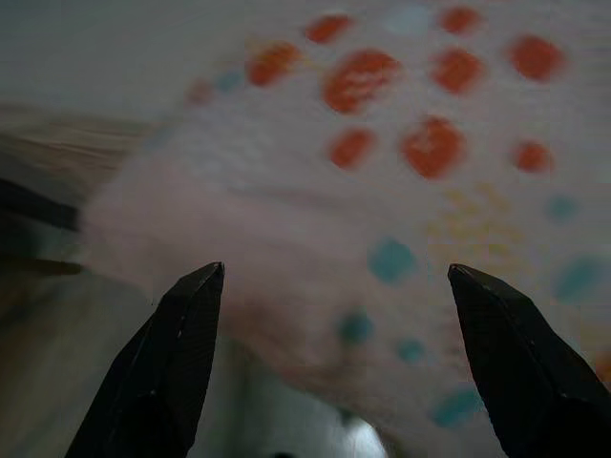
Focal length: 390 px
Taking depth into account, the surface at [323, 369] and the surface at [352, 137] are 14.2cm apart.
The surface at [540, 122] lies at roughly 21.1cm from the camera.
Relative to the camera, the surface at [591, 158] sits at a depth of 21.1cm.
The depth of the surface at [321, 85] is 22.7cm.
